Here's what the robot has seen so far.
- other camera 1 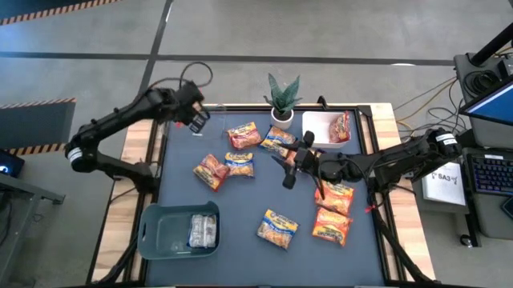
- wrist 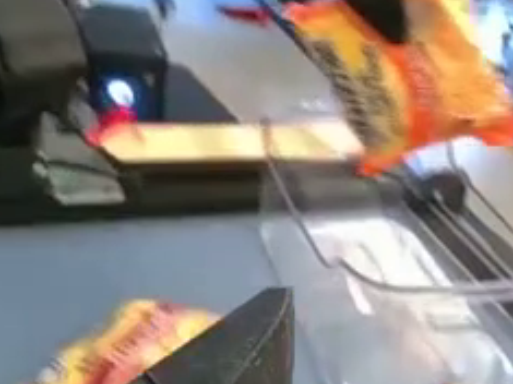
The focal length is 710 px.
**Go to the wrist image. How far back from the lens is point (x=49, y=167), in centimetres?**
60.7 cm.

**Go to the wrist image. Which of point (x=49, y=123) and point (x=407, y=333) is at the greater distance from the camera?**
Point (x=49, y=123).

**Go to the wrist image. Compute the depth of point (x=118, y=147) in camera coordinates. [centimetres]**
68.1 cm.

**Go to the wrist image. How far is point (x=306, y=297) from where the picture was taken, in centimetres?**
54.2 cm.

